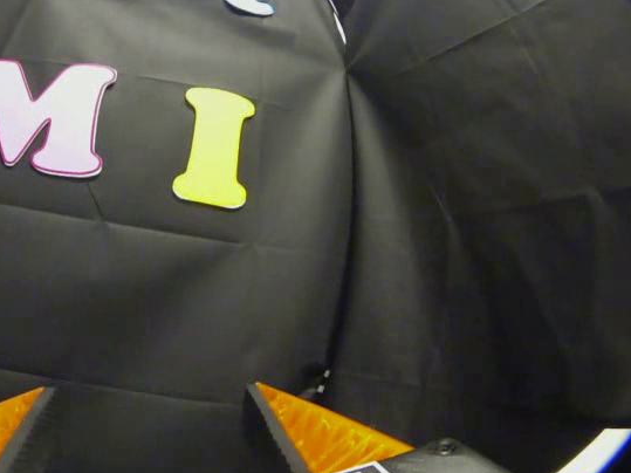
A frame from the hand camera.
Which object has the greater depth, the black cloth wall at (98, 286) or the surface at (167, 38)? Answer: The surface at (167, 38).
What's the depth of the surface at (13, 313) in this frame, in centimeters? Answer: Approximately 52.6 cm.
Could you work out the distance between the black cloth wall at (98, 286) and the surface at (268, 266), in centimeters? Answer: Approximately 34.6 cm.
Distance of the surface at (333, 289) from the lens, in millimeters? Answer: Approximately 865 mm.
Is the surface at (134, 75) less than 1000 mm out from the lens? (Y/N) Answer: Y.
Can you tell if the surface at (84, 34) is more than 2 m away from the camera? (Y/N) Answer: N.
